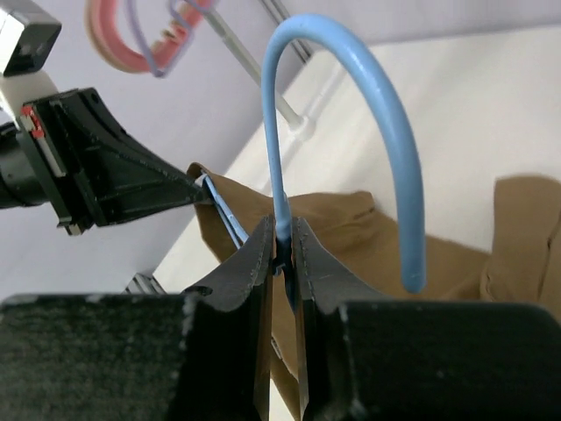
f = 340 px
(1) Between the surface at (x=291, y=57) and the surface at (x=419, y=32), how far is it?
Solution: Roughly 375 millimetres in a straight line.
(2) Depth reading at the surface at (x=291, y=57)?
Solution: Roughly 946 millimetres.
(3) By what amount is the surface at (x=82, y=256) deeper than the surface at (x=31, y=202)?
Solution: Close to 496 millimetres.
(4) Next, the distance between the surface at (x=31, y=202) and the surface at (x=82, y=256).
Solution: About 561 millimetres, straight-line.
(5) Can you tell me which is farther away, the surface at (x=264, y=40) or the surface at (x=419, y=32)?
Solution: The surface at (x=264, y=40) is deeper.
